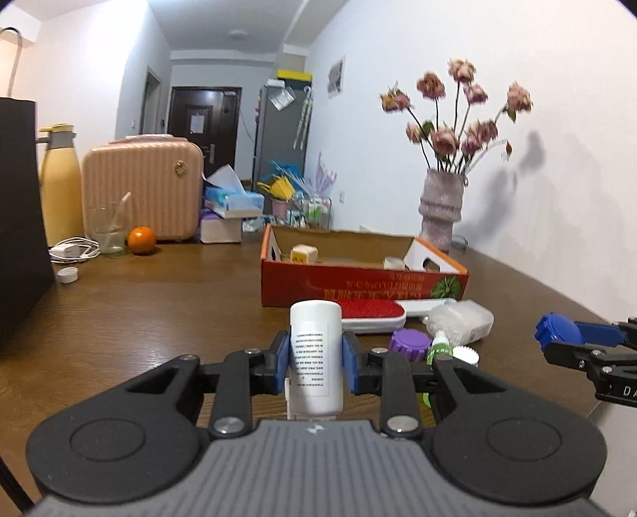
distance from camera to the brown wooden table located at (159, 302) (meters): 0.389
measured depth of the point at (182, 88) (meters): 3.827
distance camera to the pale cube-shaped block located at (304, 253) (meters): 0.571
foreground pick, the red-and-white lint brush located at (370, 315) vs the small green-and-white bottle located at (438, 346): small green-and-white bottle
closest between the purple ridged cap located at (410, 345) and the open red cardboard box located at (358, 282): purple ridged cap
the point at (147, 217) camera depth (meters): 0.597
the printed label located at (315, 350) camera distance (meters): 0.130
